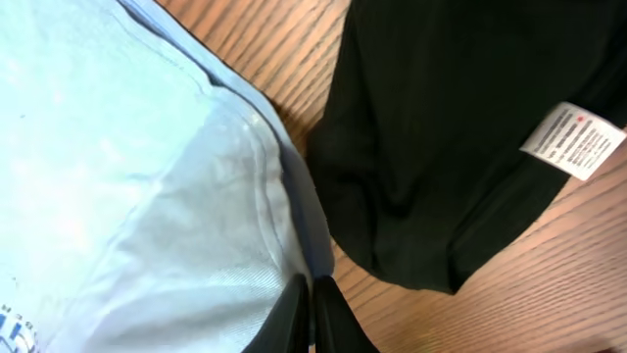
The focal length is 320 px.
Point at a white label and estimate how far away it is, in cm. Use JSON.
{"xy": [574, 137], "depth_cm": 14.2}
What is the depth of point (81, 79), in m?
0.196
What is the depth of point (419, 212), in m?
0.158
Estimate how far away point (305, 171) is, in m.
0.184
